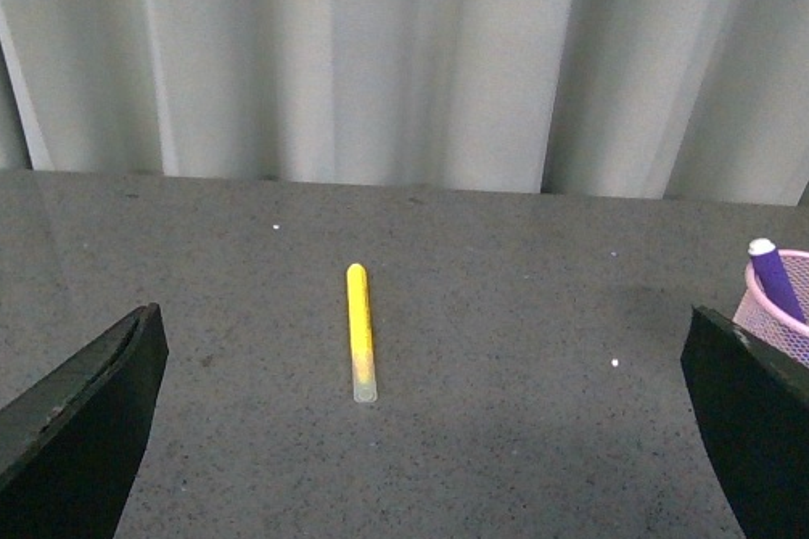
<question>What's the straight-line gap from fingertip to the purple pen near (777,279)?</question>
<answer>Looks like 390 mm.</answer>
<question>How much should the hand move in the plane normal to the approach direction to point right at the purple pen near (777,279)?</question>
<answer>Go 253 mm right and 173 mm down.</answer>
